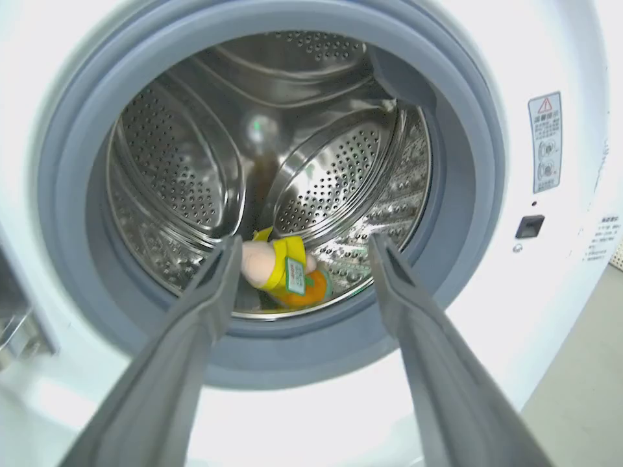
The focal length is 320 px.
In this image, is the plush laundry at (x=287, y=275) over 30 centimeters away from the camera? Yes or no?

yes

In this image, is pixel (x=338, y=73) over 100 centimeters away from the camera? Yes or no?

no

In this image, is pixel (x=30, y=379) over 16 centimeters away from the camera? Yes or no?

yes

In this image, is pixel (x=463, y=238) over 40 centimeters away from the camera? Yes or no?

no

